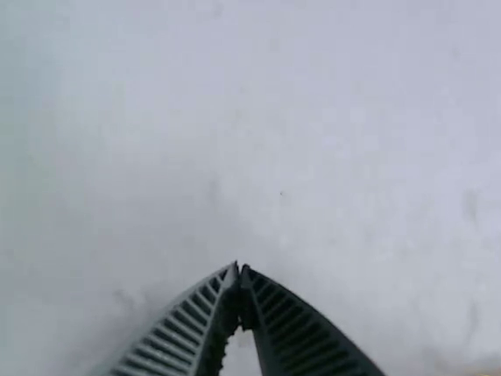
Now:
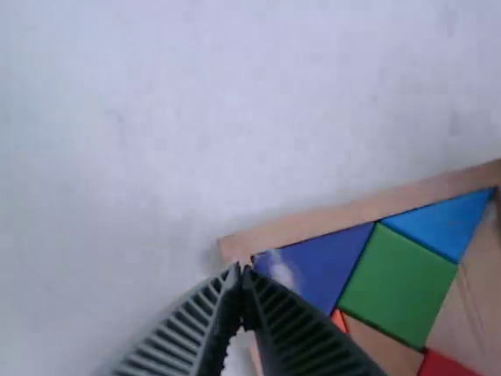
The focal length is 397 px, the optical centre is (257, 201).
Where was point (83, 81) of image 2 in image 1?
[88, 266]
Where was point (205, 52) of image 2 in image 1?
[216, 240]
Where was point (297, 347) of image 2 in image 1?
on the gripper
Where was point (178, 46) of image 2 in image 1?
[189, 232]
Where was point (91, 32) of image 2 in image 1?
[101, 215]
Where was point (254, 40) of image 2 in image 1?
[267, 230]
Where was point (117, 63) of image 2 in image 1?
[125, 249]
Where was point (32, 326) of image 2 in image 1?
out of view
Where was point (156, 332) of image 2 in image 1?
on the gripper
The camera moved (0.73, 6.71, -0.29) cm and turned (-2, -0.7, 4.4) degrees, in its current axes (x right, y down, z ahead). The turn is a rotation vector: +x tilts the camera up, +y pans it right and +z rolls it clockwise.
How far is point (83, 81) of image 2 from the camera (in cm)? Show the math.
Match in image 1: (88, 266)
Lens distortion: small
With the camera's turn undone = (88, 266) rotated by (2, 0.7, -4.4) degrees = (100, 264)
Parallax in y = 264 - 81 = 183 px
Pixels from centre = 264 - 201 = 63 px
Depth = (focal length * move down - pixels from centre * move ahead) / parallax = (397 * 6.71 - 63 * (-0.29)) / 183 = (2663.87 - (-18.27)) / 183 = 2682.14 / 183 = 14.7 cm
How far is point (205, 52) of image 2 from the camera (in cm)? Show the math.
Match in image 1: (216, 240)
Lens distortion: small
With the camera's turn undone = (216, 240) rotated by (2, 0.7, -4.4) degrees = (224, 229)
Parallax in y = 229 - 52 = 177 px
Pixels from centre = 229 - 201 = 28 px
Depth = (focal length * move down - pixels from centre * move ahead) / parallax = (397 * 6.71 - 28 * (-0.29)) / 177 = (2663.87 - (-8.12)) / 177 = 2671.99 / 177 = 15.1 cm
